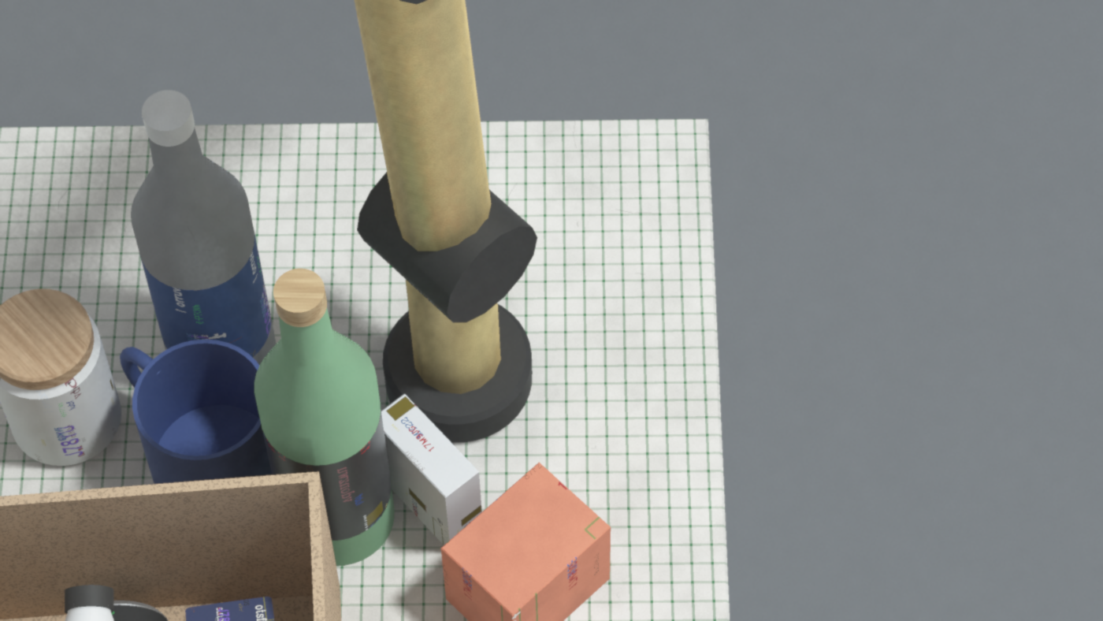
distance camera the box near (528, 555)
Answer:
1.77m
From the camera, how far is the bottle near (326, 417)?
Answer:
1.69m
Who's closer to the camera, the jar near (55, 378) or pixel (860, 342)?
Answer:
the jar near (55, 378)
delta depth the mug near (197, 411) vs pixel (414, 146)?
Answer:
0.30m
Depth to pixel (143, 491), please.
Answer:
1.70m
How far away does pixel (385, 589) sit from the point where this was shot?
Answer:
1.85m
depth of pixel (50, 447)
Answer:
1.87m
